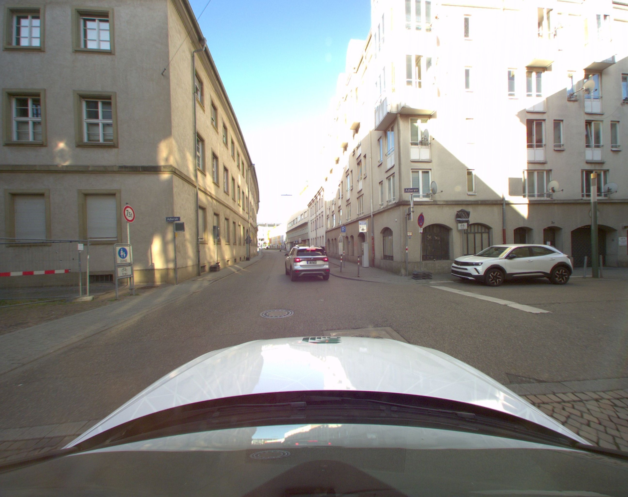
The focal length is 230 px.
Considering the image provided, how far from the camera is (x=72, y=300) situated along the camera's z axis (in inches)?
297

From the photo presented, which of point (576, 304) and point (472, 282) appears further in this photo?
point (472, 282)

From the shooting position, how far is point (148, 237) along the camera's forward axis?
414 inches

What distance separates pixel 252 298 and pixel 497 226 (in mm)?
12688

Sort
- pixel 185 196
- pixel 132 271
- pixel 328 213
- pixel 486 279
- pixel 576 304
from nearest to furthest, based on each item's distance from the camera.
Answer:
pixel 576 304 → pixel 132 271 → pixel 486 279 → pixel 185 196 → pixel 328 213

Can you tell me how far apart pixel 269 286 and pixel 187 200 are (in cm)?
699

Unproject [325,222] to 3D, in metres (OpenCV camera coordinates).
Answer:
(0.94, -3.45, 33.63)

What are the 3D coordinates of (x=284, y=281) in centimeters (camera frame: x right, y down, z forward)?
(-145, 146, 1014)

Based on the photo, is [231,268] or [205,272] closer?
[205,272]

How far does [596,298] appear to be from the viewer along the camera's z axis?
19.8 feet

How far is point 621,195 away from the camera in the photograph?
42.2ft

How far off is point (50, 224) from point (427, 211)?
17.2 meters

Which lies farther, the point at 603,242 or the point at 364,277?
the point at 603,242

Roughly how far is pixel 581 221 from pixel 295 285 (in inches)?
619

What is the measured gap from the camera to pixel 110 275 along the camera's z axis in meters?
10.4

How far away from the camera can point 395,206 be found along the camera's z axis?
40.2ft

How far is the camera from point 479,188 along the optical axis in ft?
39.7

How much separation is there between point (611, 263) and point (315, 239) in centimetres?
3384

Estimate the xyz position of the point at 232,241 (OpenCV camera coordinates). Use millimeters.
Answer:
(-7888, -486, 21667)

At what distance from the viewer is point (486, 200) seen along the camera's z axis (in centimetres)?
1204

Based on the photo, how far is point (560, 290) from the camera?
24.0 feet

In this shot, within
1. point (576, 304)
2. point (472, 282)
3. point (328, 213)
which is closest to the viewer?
point (576, 304)

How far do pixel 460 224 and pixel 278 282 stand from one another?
30.4ft
